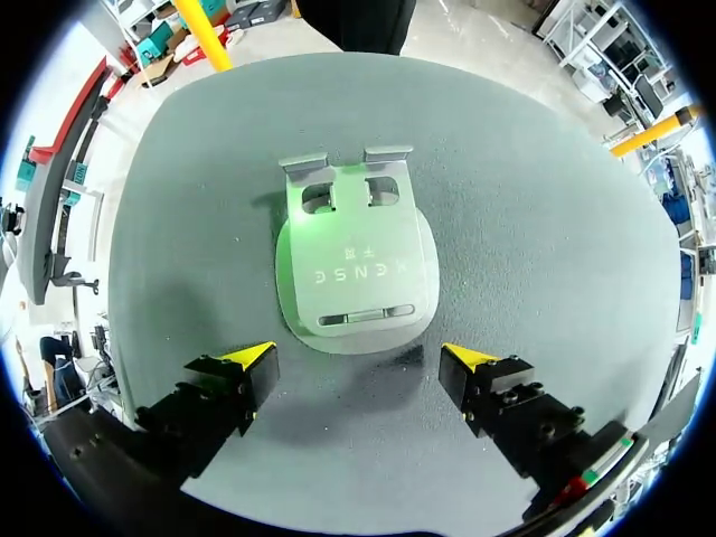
Looking at the phone stand near x=352, y=263, how wide is it? [centimetres] Answer in a sentence.
The phone stand near x=352, y=263 measures 8.4 cm across.
